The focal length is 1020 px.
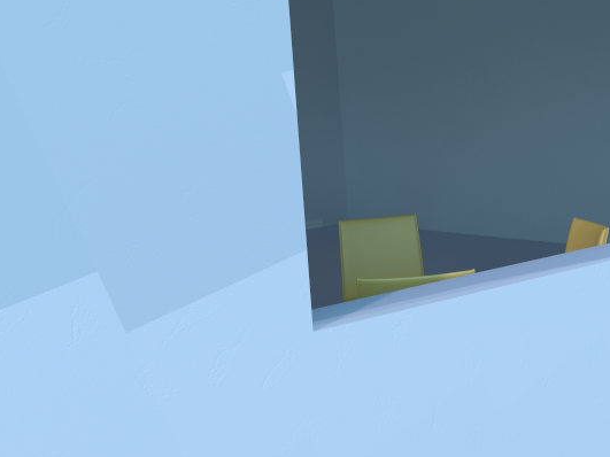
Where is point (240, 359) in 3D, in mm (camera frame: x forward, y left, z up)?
(2147, 132, -270)

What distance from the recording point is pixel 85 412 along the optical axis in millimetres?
1958

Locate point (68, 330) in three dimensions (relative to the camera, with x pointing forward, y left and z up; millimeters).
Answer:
(1929, 435, -185)

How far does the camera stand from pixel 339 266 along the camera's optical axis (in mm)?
7603

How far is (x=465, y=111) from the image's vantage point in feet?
28.3

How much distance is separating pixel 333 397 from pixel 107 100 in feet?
2.74

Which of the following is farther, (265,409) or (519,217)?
(519,217)

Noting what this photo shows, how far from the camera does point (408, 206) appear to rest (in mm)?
9480

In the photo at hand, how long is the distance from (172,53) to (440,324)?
941mm

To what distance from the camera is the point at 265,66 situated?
214cm

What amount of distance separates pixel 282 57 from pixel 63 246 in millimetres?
612

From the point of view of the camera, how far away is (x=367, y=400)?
2347 mm

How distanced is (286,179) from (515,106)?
6.22m

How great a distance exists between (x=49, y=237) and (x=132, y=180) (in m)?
0.19

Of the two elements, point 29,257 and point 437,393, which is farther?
point 437,393

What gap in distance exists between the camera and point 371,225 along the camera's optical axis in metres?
4.44

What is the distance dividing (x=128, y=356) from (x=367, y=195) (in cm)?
810

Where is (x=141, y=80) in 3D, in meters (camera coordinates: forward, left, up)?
(1.98, 0.32, 0.29)

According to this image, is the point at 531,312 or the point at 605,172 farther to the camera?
the point at 605,172

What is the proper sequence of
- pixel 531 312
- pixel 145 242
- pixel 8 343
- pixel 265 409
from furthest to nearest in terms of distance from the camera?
1. pixel 531 312
2. pixel 265 409
3. pixel 145 242
4. pixel 8 343

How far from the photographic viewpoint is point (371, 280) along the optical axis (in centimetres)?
294

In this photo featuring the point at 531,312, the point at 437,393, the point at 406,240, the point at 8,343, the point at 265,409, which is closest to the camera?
the point at 8,343

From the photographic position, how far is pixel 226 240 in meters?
2.11
